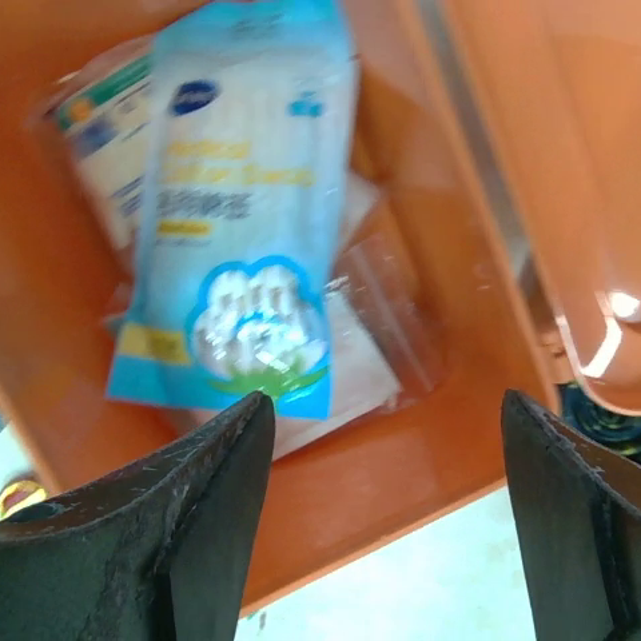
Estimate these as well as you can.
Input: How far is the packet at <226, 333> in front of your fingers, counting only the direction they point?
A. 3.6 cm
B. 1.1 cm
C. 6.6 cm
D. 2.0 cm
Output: C. 6.6 cm
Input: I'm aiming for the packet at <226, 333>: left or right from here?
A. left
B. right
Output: A. left
